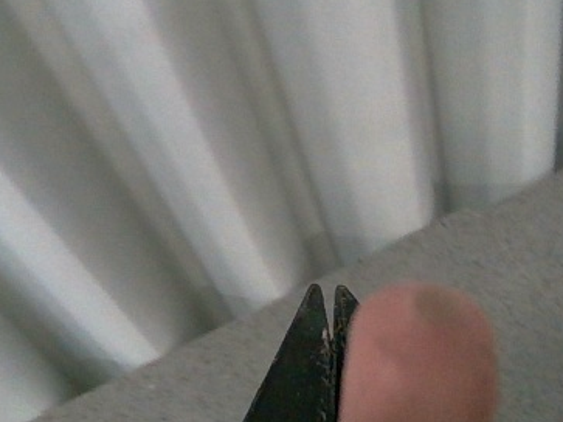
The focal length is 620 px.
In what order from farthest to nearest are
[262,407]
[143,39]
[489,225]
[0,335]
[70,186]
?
1. [489,225]
2. [0,335]
3. [70,186]
4. [143,39]
5. [262,407]

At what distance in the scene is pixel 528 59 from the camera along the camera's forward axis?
442 millimetres

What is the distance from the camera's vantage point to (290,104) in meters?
0.468

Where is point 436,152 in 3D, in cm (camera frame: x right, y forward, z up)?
(12.8, 51.4, 4.9)

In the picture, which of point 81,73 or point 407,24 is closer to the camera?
point 81,73

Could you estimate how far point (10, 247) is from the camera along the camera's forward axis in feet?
1.313

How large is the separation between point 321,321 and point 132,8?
27.4cm

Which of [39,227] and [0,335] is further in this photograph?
[0,335]

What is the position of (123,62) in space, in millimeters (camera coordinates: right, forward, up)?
(-92, 352, 87)

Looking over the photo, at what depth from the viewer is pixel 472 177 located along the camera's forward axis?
552 mm

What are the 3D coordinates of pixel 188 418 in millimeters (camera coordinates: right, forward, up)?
(-69, 468, -153)

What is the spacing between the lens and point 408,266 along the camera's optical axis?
50.3 centimetres

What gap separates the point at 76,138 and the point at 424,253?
0.933 ft

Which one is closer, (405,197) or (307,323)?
(307,323)

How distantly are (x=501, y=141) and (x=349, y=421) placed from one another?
47.4 cm

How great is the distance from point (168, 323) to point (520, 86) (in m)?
0.331

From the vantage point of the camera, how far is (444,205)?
54.8 cm

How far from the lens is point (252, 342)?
49.6 centimetres

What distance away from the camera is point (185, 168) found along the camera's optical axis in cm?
41.5

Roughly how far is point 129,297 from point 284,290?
0.128m

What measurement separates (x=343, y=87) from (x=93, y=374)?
1.052 ft

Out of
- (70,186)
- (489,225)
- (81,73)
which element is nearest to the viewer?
(81,73)

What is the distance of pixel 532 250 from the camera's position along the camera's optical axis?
18.99 inches
